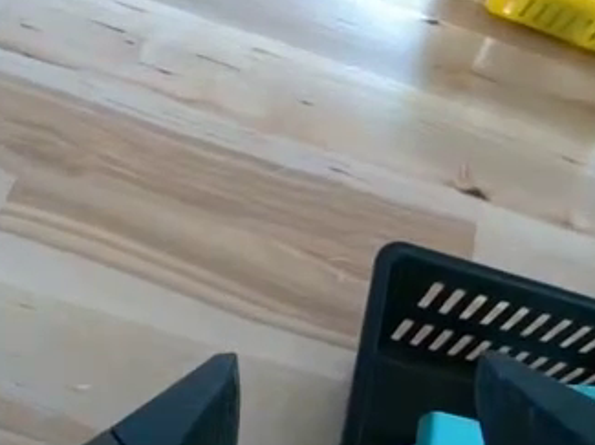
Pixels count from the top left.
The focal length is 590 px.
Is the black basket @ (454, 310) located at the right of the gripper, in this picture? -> yes
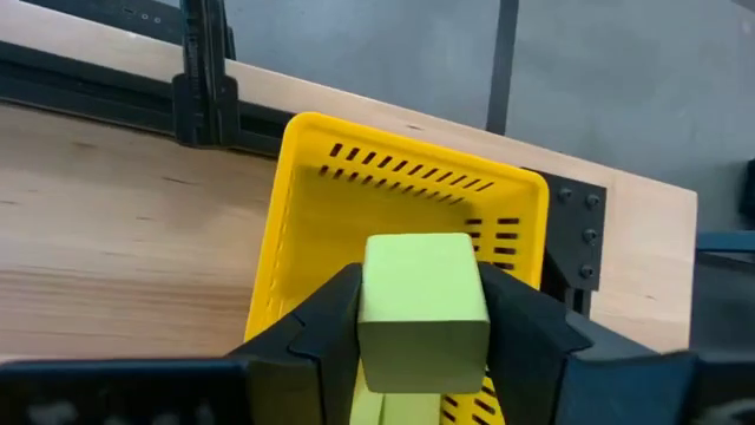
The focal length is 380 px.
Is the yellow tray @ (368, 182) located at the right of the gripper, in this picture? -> no
